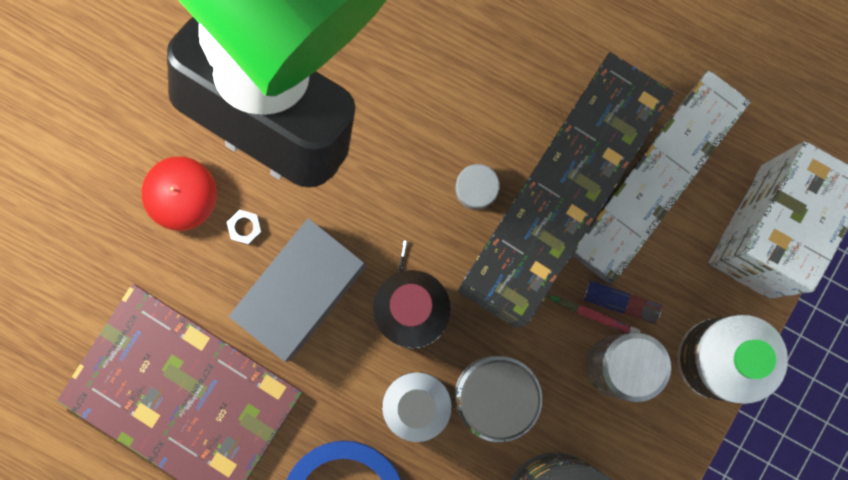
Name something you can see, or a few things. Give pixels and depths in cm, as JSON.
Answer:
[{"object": "can", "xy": [629, 367], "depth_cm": 122.7}, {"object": "bottle", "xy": [417, 407], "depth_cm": 122.4}]

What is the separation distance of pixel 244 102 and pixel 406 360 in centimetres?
41.1

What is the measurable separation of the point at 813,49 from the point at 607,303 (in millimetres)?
287

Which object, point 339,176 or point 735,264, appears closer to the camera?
point 735,264

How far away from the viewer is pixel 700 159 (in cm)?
133.6

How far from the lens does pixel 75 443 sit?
1.357 m

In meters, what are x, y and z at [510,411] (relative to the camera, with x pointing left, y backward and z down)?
(-0.067, -1.238, 0.133)

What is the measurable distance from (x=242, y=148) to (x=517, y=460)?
43.0cm

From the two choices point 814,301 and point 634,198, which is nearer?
point 634,198

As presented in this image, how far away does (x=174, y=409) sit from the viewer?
1340 mm

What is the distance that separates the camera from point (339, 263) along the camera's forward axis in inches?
51.45

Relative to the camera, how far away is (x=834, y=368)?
7.461 feet

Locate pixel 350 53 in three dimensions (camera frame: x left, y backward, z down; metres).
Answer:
(0.064, -1.381, -0.162)

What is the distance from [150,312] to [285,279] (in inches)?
5.02

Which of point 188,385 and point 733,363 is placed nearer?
point 733,363

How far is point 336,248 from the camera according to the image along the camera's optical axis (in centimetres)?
130.8

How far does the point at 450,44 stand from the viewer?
138.1 centimetres

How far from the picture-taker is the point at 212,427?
1338mm
